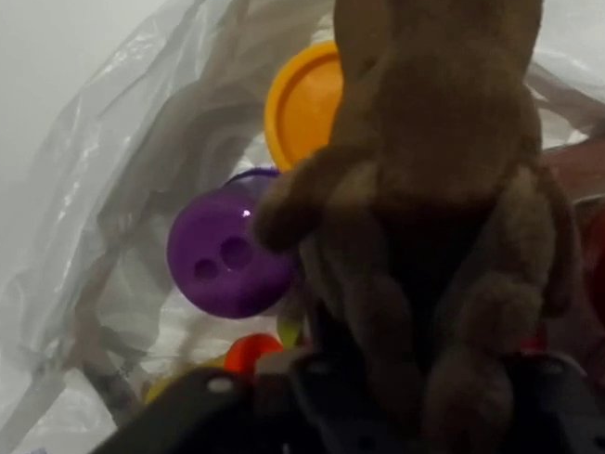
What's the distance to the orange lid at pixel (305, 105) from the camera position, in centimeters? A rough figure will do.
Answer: Approx. 22 cm.
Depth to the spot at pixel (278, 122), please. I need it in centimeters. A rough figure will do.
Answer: Approx. 22 cm.
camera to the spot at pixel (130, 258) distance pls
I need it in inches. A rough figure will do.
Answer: Approx. 11 in.
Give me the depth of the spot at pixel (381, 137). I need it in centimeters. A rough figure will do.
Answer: Approx. 13 cm.
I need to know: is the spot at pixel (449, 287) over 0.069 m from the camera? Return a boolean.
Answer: True
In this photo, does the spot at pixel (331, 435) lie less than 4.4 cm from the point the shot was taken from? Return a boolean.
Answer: False
